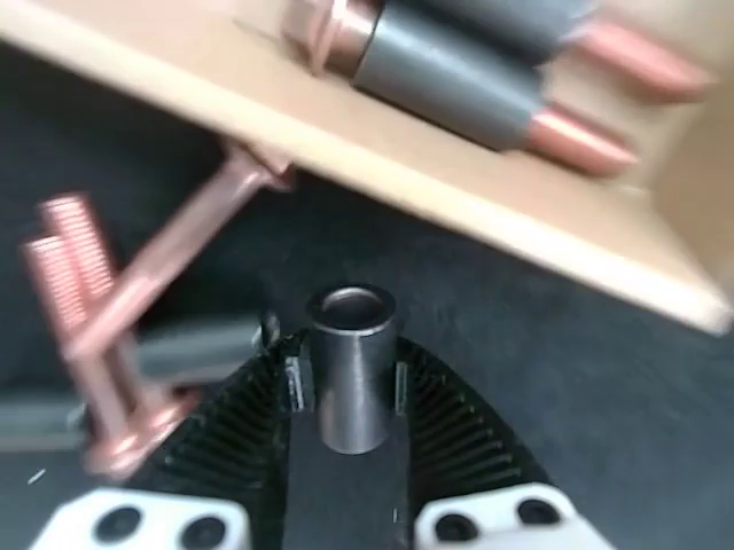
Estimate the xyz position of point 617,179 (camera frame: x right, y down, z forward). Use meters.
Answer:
(0.064, -0.022, 0.132)

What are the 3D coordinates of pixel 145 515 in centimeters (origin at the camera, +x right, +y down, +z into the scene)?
(-3.1, 3.5, 7.4)

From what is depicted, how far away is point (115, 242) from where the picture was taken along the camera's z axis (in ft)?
0.47

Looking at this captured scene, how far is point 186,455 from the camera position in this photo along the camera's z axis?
8.8cm

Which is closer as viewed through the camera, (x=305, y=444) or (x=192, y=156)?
(x=192, y=156)

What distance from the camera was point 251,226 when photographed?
0.467ft

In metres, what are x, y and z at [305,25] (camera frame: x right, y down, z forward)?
(-0.012, -0.051, 0.110)

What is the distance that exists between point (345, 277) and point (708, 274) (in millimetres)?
86

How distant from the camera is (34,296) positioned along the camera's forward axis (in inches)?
5.98

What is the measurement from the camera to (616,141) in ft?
0.40

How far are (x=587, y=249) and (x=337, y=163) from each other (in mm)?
47

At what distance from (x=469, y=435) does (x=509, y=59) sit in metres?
0.08

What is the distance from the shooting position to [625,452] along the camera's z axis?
0.17 metres

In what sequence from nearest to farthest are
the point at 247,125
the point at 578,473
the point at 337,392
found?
the point at 247,125
the point at 337,392
the point at 578,473

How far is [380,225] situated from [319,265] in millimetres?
21

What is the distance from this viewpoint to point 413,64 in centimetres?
10.6

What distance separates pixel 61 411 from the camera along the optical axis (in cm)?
15.5

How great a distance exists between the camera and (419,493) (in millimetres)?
85

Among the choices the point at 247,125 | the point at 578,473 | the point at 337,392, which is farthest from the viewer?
the point at 578,473

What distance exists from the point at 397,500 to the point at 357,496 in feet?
0.05

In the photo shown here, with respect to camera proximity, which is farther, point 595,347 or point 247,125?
point 595,347

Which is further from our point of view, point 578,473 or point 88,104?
point 578,473

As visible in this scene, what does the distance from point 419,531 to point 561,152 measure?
0.09 metres
